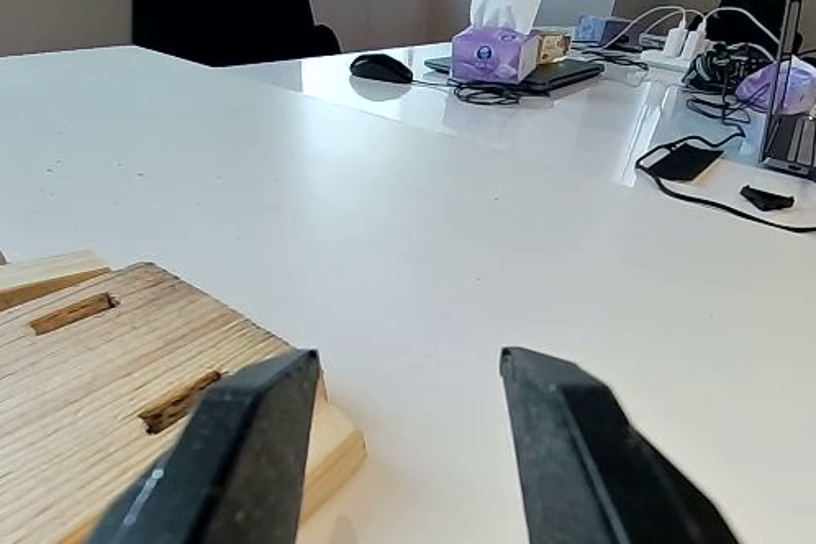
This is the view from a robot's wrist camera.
Question: Camera-to-tissue box located at x=487, y=54 range (m)?
Answer: That's 0.763 metres.

Question: what is distance of the dark mouse located at x=369, y=66 to the camera
Report lengths in m.
Answer: Approximately 0.778 metres.

